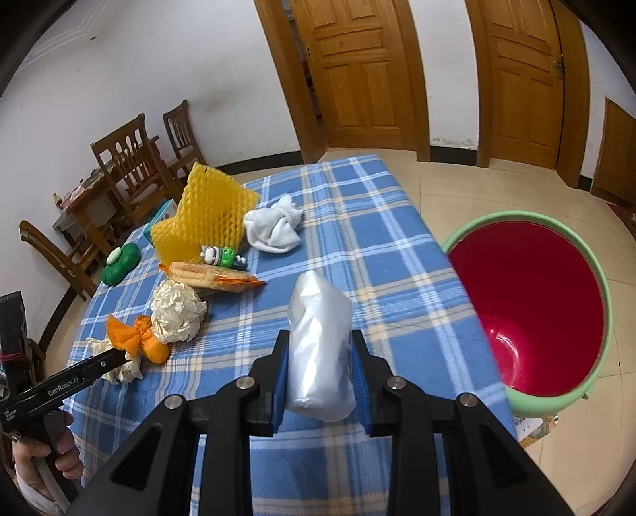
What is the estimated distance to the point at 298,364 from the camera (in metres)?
0.096

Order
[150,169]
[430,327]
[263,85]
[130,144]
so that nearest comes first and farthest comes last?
1. [430,327]
2. [130,144]
3. [150,169]
4. [263,85]

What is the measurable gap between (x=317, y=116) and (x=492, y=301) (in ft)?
6.826

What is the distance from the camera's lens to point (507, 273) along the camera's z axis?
294 mm

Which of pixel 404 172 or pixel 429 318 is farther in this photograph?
pixel 404 172

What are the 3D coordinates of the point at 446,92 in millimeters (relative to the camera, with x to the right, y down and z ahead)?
(804, -1151, 1046)

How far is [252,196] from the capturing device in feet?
0.820

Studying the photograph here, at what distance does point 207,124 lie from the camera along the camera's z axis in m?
1.729

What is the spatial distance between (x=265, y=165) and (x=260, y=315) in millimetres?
2065

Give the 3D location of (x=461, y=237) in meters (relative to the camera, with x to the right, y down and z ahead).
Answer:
(0.172, -0.047, 0.256)

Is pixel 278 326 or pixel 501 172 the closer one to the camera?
pixel 278 326

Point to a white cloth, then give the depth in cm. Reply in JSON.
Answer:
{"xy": [274, 230], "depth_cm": 23.7}

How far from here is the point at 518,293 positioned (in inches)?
11.83

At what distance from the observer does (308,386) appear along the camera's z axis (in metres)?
0.089

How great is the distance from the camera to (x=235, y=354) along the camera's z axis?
184mm

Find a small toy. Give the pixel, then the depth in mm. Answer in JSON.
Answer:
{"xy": [221, 256], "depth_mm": 226}

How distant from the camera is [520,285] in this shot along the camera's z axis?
0.291m

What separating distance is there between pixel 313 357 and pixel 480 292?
1.180ft

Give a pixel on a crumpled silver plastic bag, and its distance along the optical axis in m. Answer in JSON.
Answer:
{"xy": [320, 337], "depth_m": 0.102}

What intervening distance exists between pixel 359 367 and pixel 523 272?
34.8cm
